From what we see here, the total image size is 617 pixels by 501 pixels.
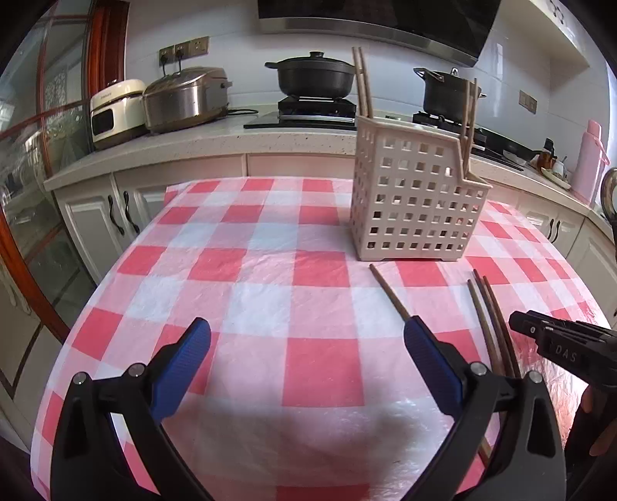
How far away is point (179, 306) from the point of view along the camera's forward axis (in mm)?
198

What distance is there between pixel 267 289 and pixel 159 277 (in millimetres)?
127

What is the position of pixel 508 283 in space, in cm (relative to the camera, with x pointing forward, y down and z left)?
(22.9, 3.9, -26.4)

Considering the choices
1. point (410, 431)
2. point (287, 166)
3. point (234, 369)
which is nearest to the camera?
point (410, 431)

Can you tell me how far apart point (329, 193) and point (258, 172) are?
0.164 meters

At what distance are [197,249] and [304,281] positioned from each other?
14.0 centimetres

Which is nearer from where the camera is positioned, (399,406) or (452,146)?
(399,406)

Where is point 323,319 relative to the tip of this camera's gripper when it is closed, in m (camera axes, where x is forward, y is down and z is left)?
(0.065, 0.021, -0.013)

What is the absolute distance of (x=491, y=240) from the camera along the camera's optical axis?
0.309 meters

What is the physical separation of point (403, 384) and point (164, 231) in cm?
34.5

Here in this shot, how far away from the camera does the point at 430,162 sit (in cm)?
18.5

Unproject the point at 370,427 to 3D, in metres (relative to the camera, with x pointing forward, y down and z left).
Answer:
(0.122, 0.114, -0.041)

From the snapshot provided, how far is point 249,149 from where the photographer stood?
413 mm

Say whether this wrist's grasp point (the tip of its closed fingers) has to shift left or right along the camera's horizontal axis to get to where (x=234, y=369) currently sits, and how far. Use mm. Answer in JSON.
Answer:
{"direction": "left", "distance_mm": 54}

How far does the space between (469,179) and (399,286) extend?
0.524 feet

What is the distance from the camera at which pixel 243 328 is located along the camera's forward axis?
0.186 m

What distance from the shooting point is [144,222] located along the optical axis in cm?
53.3

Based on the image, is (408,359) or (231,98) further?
(231,98)

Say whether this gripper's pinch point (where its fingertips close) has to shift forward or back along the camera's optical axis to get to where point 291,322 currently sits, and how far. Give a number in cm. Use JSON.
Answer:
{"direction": "forward", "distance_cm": 6.2}

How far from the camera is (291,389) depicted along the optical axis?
14.6cm

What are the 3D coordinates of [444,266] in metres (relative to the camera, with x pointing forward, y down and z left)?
(0.255, 0.015, -0.165)

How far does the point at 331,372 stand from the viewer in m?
0.157

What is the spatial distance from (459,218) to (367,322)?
15.4 centimetres

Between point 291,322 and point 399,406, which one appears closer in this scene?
point 399,406

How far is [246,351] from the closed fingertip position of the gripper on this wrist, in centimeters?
7.2

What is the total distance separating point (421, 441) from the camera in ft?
0.355

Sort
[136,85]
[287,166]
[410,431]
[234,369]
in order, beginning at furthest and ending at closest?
1. [136,85]
2. [287,166]
3. [234,369]
4. [410,431]
